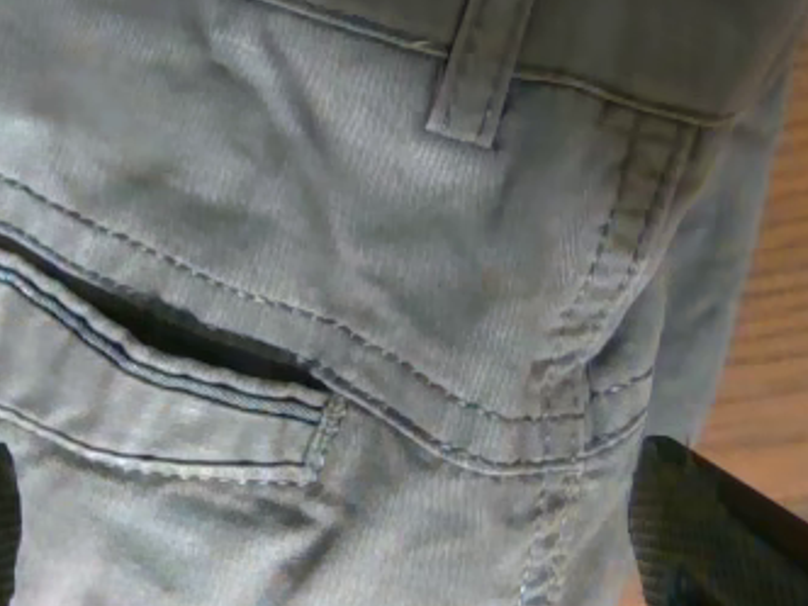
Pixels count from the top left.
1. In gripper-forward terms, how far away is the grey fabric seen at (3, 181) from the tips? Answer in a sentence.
Moving straight along its axis, the tool tip reaches the level of the grey fabric seen at (3, 181) after 3.4 inches.
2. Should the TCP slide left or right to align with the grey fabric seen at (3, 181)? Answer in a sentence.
Relative to my fingers, the grey fabric seen at (3, 181) is on my left.
